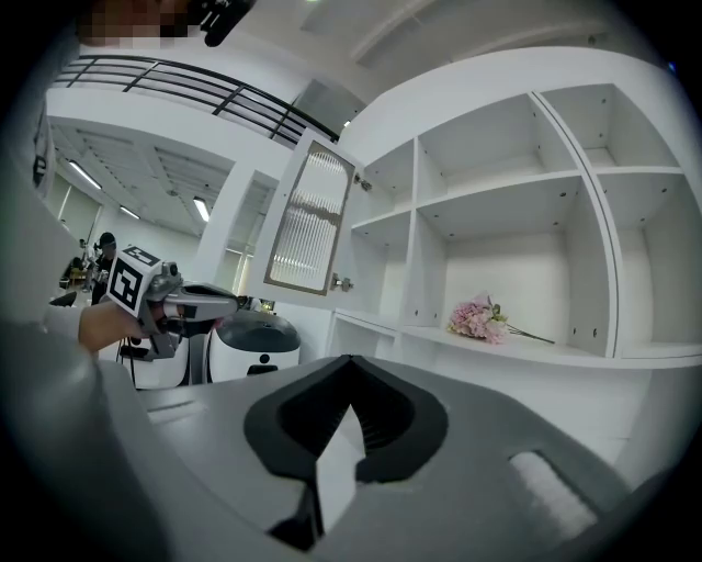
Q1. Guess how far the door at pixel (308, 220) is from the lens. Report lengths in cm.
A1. around 52.1cm

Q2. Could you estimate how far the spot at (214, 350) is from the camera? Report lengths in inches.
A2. around 27.0in

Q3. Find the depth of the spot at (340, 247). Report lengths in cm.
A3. around 59.2cm

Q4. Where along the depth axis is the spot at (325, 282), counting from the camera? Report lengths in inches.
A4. around 21.8in

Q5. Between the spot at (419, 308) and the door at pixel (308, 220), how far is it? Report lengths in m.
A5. around 0.432m

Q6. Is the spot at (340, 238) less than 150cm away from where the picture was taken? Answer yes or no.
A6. yes

